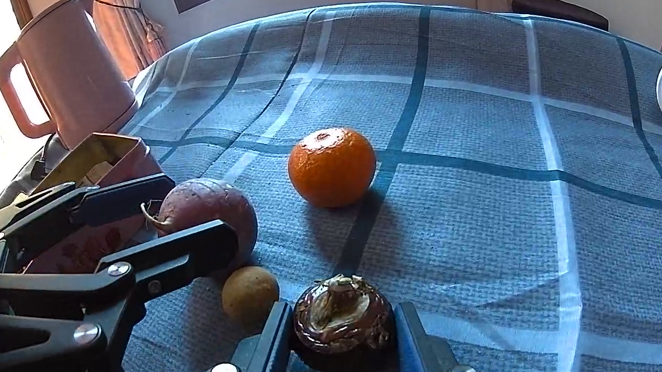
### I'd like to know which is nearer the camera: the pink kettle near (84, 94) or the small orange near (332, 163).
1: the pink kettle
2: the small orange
2: the small orange

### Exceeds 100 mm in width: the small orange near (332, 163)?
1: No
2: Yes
1: No

